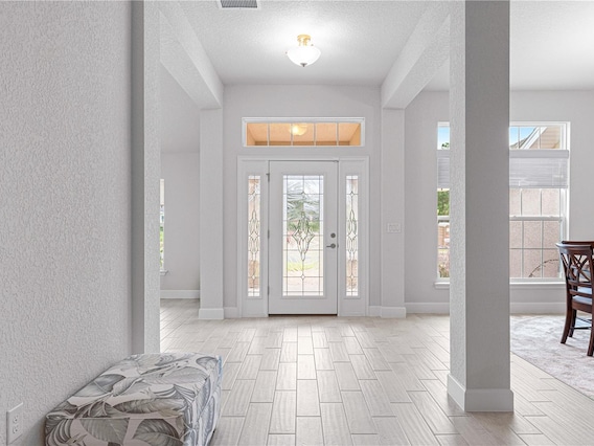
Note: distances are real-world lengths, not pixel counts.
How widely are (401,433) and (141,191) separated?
6.43 feet

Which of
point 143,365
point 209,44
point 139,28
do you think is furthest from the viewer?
point 209,44

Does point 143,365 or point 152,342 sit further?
point 152,342

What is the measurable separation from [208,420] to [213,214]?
12.1ft

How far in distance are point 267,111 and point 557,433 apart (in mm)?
4495

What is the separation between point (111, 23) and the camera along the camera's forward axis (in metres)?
2.43

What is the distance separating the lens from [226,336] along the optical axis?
474cm

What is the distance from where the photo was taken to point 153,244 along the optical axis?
9.21 feet

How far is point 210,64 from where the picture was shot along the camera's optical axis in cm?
494

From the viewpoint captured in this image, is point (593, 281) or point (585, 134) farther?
point (585, 134)

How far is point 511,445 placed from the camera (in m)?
2.33

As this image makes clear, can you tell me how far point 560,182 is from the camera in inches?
238

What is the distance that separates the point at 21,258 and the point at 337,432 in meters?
1.77

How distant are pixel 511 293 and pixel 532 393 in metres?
3.18

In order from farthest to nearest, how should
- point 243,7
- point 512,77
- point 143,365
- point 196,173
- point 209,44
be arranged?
1. point 196,173
2. point 512,77
3. point 209,44
4. point 243,7
5. point 143,365

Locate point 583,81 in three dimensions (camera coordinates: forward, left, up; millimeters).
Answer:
(5637, -3481, 1725)

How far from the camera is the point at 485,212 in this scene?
2.80 m

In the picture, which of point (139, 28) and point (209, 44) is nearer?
point (139, 28)

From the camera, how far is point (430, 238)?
19.7 ft

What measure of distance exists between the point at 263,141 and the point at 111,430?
14.9ft

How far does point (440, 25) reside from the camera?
11.3 feet

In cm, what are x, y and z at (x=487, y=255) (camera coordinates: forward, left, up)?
(280, -115, -20)

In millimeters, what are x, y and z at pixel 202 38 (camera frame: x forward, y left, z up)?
(4295, 876, 1709)
